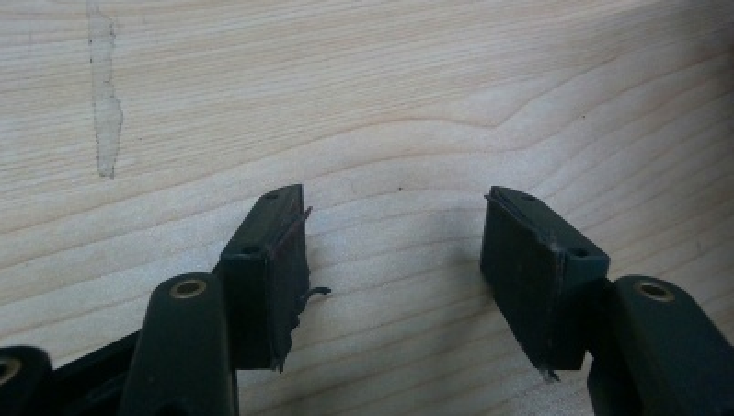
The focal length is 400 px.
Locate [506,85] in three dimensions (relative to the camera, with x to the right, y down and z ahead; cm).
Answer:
(4.9, -4.3, 14.0)

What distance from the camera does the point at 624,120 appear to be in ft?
0.44

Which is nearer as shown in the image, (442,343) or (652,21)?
(442,343)

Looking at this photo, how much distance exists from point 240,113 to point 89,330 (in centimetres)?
7.5

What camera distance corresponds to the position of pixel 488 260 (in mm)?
106

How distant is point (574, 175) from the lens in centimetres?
12.5

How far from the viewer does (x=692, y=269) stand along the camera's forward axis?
0.370 feet

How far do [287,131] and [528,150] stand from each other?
7.8 cm

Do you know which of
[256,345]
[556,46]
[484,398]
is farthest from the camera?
[556,46]

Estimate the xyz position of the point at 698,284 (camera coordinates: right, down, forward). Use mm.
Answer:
(91, 21, 111)

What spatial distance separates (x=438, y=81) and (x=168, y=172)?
0.09 m

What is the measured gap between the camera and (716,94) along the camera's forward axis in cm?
14.0

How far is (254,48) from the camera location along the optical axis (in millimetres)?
144

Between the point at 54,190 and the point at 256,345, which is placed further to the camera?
the point at 54,190

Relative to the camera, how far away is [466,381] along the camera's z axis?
0.324 ft

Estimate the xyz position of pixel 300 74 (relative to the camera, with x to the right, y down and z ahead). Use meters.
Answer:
(-0.023, -0.047, 0.139)

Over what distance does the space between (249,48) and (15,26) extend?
0.09 m

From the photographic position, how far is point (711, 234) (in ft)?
0.38

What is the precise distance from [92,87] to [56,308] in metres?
0.08

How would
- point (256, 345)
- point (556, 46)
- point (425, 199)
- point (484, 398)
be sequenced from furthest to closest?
point (556, 46) → point (425, 199) → point (484, 398) → point (256, 345)

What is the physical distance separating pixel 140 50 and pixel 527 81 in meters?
0.14

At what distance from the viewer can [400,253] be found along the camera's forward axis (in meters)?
0.11

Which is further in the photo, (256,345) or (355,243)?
(355,243)
